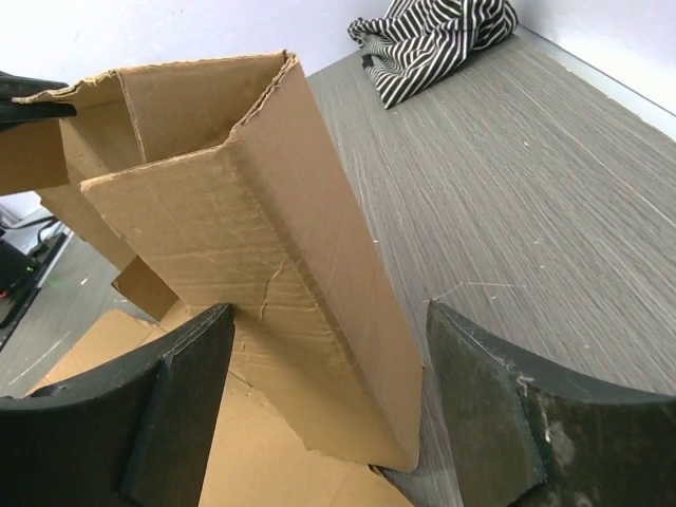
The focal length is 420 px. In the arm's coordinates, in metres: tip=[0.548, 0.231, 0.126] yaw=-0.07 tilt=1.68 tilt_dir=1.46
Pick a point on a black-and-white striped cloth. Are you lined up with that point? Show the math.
Black-and-white striped cloth: pixel (414, 47)
Going straight down, the gripper lands at: (404, 434)
Offset right in the picture ≈ 0.078 m
Offset up in the picture ≈ 0.437 m
Picture right, in the arm's axes = (cos(yaw), sin(yaw)) = (cos(-0.07), sin(-0.07)) = (0.998, -0.070)
Picture up, in the arm's axes = (-sin(yaw), cos(yaw)) = (0.070, 0.998)
Move = offset right × picture right + offset up × picture up = 0.078 × (0.998, -0.070) + 0.437 × (0.070, 0.998) = (0.108, 0.431) m
Target = tip + move = (0.548, 0.231) + (0.108, 0.431) = (0.656, 0.662) m
Length of the move = √(0.108² + 0.431²) = 0.444 m
Lined up (within 0.02 m)? 0.444 ≥ 0.02, so no
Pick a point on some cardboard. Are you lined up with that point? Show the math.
Cardboard: pixel (209, 161)
Going straight down, the gripper lands at: (404, 434)
Offset right in the picture ≈ -0.001 m
Offset up in the picture ≈ -0.010 m, after correcting for the viewing angle (in raw pixels, the point is above the landing spot)
Picture right, in the arm's axes = (cos(yaw), sin(yaw)) = (cos(-0.07), sin(-0.07)) = (0.998, -0.070)
Picture up, in the arm's axes = (-sin(yaw), cos(yaw)) = (0.070, 0.998)
Move = offset right × picture right + offset up × picture up = -0.001 × (0.998, -0.070) + (-0.010) × (0.070, 0.998) = (-0.002, -0.010) m
Target = tip + move = (0.548, 0.231) + (-0.002, -0.010) = (0.546, 0.221) m
Length of the move = √((-0.002)² + (-0.010)²) = 0.010 m
Lined up (within 0.02 m)? 0.010 < 0.02, so yes
